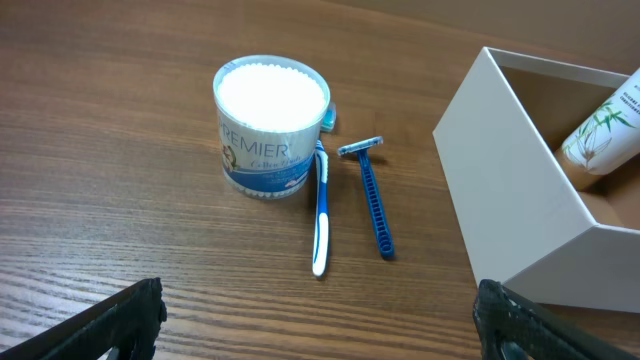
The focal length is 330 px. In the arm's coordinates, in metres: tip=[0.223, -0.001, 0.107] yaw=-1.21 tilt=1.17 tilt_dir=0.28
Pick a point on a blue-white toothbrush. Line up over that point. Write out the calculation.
Blue-white toothbrush: at (321, 239)
Where the gripper would land: below the image
Gap right in the image ≈ 0.019 m
Gap up in the image ≈ 0.082 m
Image right, in the arm's axes = (cos(yaw), sin(yaw)) = (cos(-1.21), sin(-1.21)) = (0.353, -0.936)
Image up, in the arm's axes = (-sin(yaw), cos(yaw)) = (0.936, 0.353)
Move = gap right * image right + gap up * image up = 0.019 * (0.353, -0.936) + 0.082 * (0.936, 0.353) = (0.083, 0.011) m
Target = tip + move = (0.223, -0.001) + (0.083, 0.011) = (0.306, 0.010) m
Length of the move = sqrt(0.083^2 + 0.011^2) = 0.084 m
Lined up already (within 0.02 m)? 0.084 >= 0.02, so no
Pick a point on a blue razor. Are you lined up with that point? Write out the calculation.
Blue razor: at (358, 148)
Where the gripper would land: below the image
Gap right in the image ≈ 0.053 m
Gap up in the image ≈ 0.179 m
Image right, in the arm's axes = (cos(yaw), sin(yaw)) = (cos(-1.21), sin(-1.21)) = (0.353, -0.936)
Image up, in the arm's axes = (-sin(yaw), cos(yaw)) = (0.936, 0.353)
Move = gap right * image right + gap up * image up = 0.053 * (0.353, -0.936) + 0.179 * (0.936, 0.353) = (0.186, 0.014) m
Target = tip + move = (0.223, -0.001) + (0.186, 0.014) = (0.409, 0.013) m
Length of the move = sqrt(0.186^2 + 0.014^2) = 0.187 m
Lined up (within 0.02 m)? 0.187 >= 0.02, so no
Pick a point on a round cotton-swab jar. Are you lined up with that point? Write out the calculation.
Round cotton-swab jar: at (272, 94)
Where the gripper would land: below the image
Gap right in the image ≈ -0.027 m
Gap up in the image ≈ 0.152 m
Image right, in the arm's axes = (cos(yaw), sin(yaw)) = (cos(-1.21), sin(-1.21)) = (0.353, -0.936)
Image up, in the arm's axes = (-sin(yaw), cos(yaw)) = (0.936, 0.353)
Move = gap right * image right + gap up * image up = -0.027 * (0.353, -0.936) + 0.152 * (0.936, 0.353) = (0.133, 0.079) m
Target = tip + move = (0.223, -0.001) + (0.133, 0.079) = (0.356, 0.078) m
Length of the move = sqrt(0.133^2 + 0.079^2) = 0.155 m
Lined up (within 0.02 m)? 0.155 >= 0.02, so no
